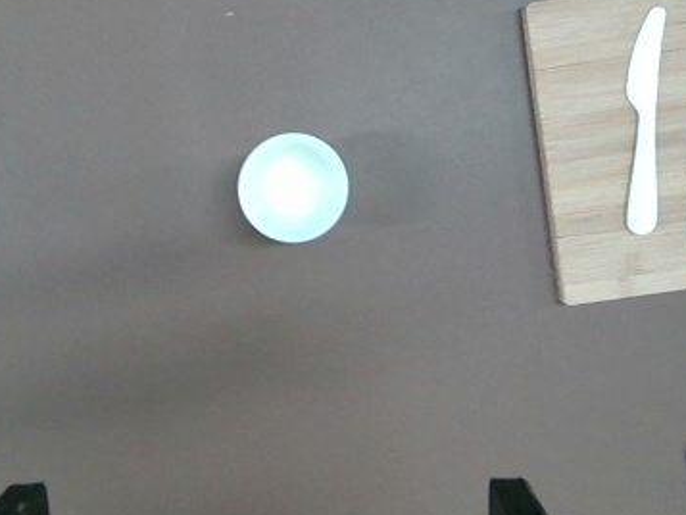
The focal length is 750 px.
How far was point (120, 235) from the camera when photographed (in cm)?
60.2

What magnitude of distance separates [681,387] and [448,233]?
22.5 cm

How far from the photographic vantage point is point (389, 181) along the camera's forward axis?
0.593 meters

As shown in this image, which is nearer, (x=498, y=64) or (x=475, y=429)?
(x=498, y=64)

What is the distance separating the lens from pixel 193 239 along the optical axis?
601 mm

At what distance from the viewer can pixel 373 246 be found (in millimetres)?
600

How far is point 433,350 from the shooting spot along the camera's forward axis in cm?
60.9

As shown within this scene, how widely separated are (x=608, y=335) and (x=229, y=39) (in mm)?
384

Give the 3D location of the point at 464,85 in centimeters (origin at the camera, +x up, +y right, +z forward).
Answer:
(13.6, 9.5, 58.2)

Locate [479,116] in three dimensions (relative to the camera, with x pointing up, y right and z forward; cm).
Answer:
(11.2, 10.7, 58.5)

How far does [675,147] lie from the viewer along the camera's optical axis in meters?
0.573

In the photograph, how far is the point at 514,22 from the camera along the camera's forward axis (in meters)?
0.575

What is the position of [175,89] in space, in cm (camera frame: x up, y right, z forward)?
(13.5, -13.4, 58.6)

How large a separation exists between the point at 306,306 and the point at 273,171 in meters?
0.130

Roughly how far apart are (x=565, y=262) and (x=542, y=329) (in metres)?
0.058

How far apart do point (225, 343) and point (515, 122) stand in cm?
29.3

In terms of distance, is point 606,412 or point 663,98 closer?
point 663,98

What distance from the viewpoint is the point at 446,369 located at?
0.611 m

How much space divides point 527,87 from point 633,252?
153 millimetres

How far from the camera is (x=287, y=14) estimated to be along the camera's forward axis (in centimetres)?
57.7

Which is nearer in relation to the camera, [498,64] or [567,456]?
[498,64]
